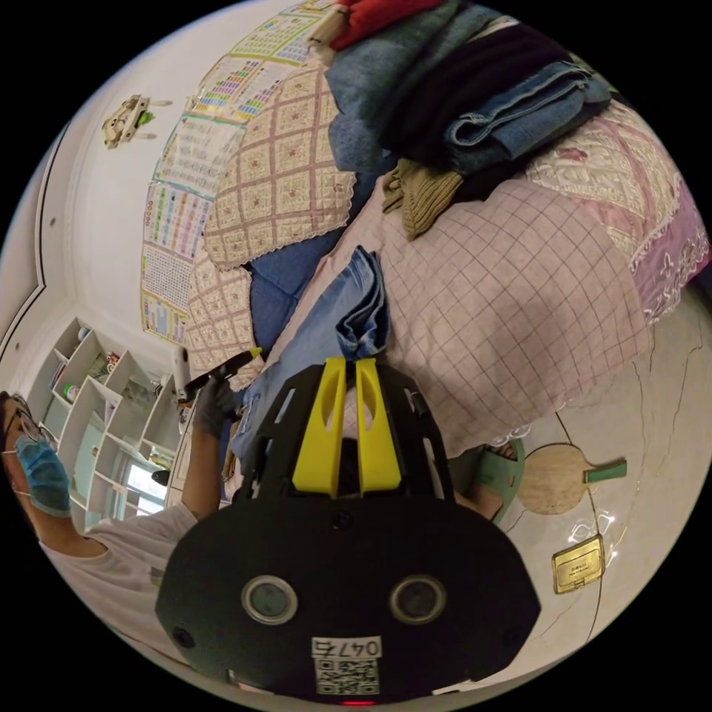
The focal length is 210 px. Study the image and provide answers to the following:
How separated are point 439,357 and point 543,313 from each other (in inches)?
3.54

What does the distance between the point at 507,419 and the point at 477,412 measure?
0.037m

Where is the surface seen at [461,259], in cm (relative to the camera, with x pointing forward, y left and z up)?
(15.3, -8.7, 8.6)

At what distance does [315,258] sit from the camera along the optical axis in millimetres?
642

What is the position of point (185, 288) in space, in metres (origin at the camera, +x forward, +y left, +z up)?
(1.102, 1.218, 0.499)

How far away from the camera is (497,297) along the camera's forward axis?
132 mm

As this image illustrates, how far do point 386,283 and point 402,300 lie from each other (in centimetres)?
4.4

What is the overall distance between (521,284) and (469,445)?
6.73 inches

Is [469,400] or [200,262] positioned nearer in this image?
[469,400]

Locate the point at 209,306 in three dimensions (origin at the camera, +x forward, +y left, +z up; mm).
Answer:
(826, 716, 256)

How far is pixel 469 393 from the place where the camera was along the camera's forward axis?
0.160 m

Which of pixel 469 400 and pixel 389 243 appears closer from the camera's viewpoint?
pixel 469 400

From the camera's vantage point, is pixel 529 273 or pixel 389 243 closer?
pixel 529 273

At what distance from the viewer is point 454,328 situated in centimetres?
15.5

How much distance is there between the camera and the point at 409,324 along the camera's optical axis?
187 millimetres

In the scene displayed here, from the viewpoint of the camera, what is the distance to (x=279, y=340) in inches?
33.00

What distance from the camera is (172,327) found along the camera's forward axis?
1314 millimetres

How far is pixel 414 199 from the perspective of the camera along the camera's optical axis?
0.598ft

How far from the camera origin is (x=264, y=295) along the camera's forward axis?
0.774 metres

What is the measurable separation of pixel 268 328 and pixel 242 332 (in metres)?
0.134

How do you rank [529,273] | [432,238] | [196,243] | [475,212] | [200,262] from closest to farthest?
[529,273], [475,212], [432,238], [200,262], [196,243]

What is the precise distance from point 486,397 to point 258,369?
101.1 cm

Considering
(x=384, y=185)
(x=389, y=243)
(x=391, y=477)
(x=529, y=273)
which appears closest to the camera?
(x=391, y=477)
